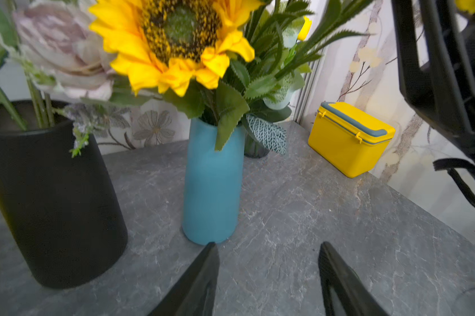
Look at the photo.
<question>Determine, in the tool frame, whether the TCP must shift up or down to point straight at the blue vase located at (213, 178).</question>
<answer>It's down in the gripper's frame.</answer>
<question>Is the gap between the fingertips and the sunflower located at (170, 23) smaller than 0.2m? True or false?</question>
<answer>True.</answer>
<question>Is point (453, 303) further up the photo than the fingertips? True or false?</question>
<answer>False.</answer>
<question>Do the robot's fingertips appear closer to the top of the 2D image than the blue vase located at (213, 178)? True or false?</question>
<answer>False.</answer>
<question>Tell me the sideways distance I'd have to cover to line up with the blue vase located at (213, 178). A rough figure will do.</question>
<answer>I'd say 0.07m to the left.</answer>
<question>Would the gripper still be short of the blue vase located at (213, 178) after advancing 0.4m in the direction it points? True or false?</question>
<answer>False.</answer>
